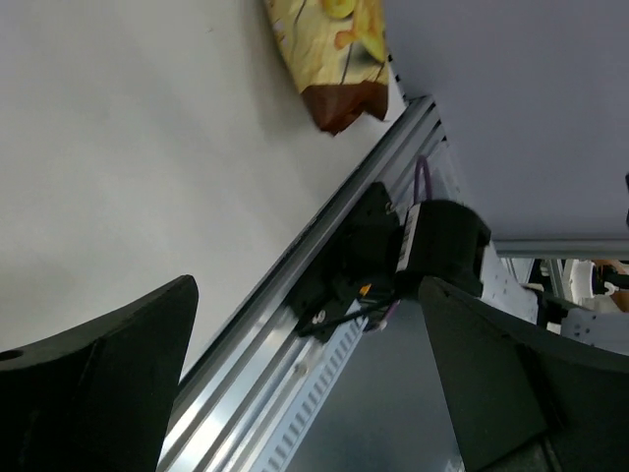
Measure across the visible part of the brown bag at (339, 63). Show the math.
Real size ≈ 8.4 cm
Edges: (289, 68), (385, 59)
Size in pixels = √((385 − 289)² + (68 − 59)²) = 96 px
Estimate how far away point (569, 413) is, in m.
0.065
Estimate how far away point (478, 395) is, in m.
0.101
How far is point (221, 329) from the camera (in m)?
0.309
